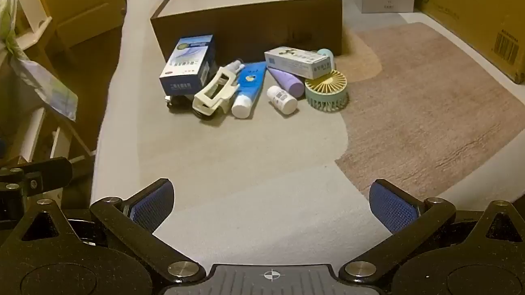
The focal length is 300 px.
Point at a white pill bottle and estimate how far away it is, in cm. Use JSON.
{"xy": [282, 100], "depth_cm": 44.0}
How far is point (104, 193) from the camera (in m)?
0.380
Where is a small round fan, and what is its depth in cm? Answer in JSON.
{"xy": [327, 91], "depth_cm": 43.4}
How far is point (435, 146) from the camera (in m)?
0.368
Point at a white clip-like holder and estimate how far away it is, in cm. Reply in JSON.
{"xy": [216, 93], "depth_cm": 46.6}
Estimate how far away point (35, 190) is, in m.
0.125
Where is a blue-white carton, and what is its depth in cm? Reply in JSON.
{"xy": [188, 64], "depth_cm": 45.4}
